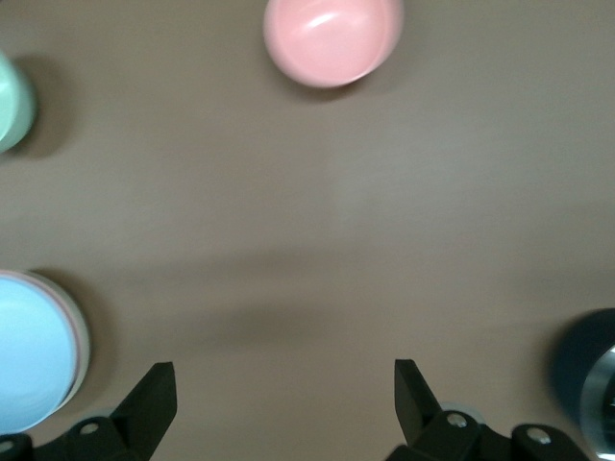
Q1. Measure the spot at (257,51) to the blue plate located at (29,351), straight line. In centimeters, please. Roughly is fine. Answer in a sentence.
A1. The real-world distance between the spot at (257,51) and the blue plate located at (29,351) is approximately 47cm.

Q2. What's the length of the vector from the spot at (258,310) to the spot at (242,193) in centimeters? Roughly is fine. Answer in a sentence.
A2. As the crow flies, the spot at (258,310) to the spot at (242,193) is 15cm.

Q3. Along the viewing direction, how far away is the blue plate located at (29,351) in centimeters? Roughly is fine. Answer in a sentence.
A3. The blue plate located at (29,351) has a depth from the camera of 47cm.

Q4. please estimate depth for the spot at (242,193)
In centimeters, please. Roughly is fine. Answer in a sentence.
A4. Looking through the camera, the spot at (242,193) is about 45cm away.

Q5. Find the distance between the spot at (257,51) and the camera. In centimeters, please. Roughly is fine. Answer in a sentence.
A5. From where the picture was taken, the spot at (257,51) is about 44cm away.

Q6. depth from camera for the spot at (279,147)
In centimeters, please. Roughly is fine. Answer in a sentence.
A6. The spot at (279,147) is at a depth of 44cm.

